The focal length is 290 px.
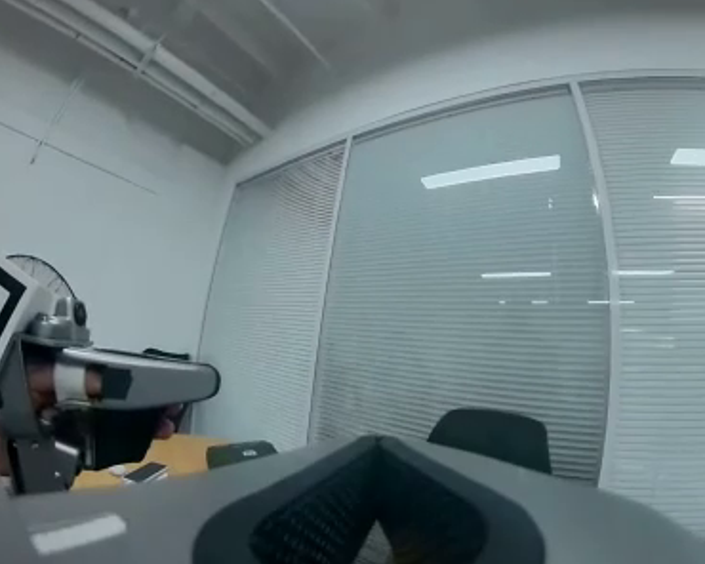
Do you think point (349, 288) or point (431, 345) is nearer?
point (431, 345)

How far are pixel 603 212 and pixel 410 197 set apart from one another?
2.389 ft

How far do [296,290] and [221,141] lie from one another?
5.575 ft

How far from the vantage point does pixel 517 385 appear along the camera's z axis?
762 millimetres

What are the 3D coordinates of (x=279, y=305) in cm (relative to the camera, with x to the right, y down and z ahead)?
(-37.6, 12.0, 145.5)

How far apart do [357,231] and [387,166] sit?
1.128 ft

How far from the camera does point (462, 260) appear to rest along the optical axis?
980 millimetres

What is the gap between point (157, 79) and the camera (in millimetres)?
1487

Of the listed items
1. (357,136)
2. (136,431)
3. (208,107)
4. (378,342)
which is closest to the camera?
(136,431)

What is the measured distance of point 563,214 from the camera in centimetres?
80.1

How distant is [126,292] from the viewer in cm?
164.0

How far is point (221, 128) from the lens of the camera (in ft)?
6.437

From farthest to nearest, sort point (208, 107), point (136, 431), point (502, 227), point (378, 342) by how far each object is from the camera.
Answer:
point (208, 107), point (378, 342), point (502, 227), point (136, 431)

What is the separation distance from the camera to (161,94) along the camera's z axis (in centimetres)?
186.9

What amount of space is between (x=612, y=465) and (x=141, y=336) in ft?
7.907

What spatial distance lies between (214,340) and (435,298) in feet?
4.718

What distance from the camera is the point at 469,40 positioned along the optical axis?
1202 mm

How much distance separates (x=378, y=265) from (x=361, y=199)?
36.7cm

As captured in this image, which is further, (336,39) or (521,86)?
(336,39)

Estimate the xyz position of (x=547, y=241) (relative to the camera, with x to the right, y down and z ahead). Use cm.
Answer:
(63.1, -14.1, 81.4)

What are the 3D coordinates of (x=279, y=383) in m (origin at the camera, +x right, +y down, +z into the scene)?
(-0.356, 0.484, 1.317)

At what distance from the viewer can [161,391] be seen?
152 millimetres

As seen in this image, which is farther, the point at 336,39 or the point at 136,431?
the point at 336,39
